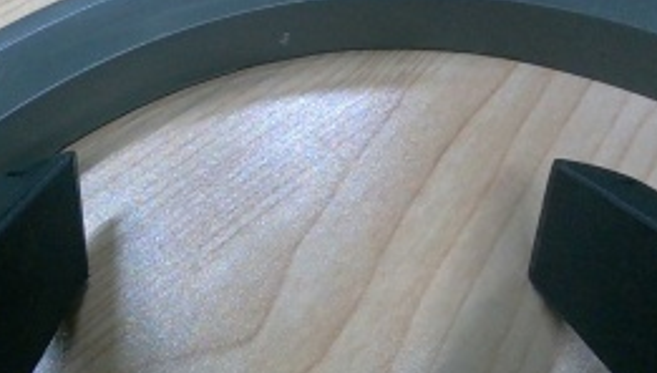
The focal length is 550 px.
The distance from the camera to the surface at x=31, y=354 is seven centimetres.
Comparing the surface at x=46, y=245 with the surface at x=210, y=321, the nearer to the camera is the surface at x=46, y=245.
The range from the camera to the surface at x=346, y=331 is ten centimetres.
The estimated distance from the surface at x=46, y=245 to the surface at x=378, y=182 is six centimetres.
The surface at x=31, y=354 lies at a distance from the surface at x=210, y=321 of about three centimetres.
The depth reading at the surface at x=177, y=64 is eleven centimetres.
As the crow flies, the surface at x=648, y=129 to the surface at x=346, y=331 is eight centimetres.
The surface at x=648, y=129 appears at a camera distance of twelve centimetres.
